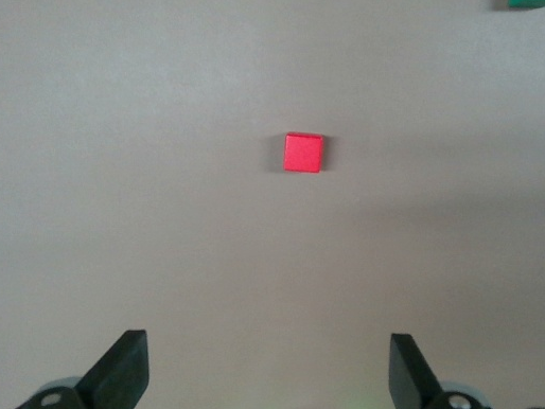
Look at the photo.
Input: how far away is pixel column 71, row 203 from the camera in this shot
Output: Roughly 67 cm.
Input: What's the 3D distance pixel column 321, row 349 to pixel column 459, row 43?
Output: Approximately 52 cm.
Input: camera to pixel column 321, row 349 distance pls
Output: The camera is 69 cm from pixel column 321, row 349.
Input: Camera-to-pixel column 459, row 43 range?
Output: I'd say 55 cm.
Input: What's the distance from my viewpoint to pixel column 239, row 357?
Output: It's roughly 71 cm from the lens.
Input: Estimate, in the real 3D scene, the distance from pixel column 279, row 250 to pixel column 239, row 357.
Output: Best guess: 21 cm.
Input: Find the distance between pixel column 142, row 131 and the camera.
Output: 63 cm.
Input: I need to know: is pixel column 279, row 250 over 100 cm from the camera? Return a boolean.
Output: false
